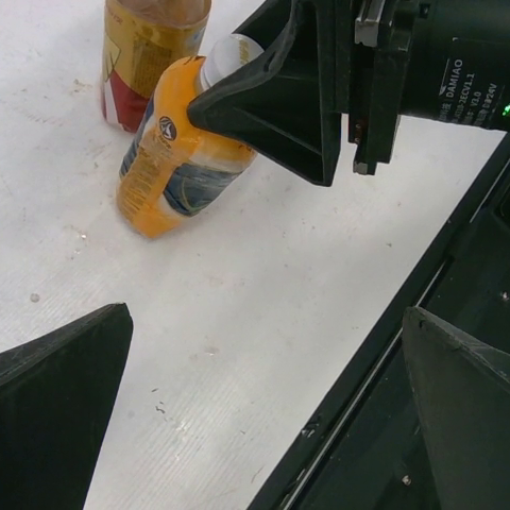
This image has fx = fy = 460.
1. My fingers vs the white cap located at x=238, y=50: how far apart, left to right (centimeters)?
Left by 1.7 centimeters
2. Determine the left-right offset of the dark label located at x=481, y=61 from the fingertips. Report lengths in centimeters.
Right by 7.2 centimeters
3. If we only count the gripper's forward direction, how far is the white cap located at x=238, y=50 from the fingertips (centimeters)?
13.6 centimeters
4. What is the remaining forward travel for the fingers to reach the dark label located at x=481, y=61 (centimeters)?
6.8 centimeters
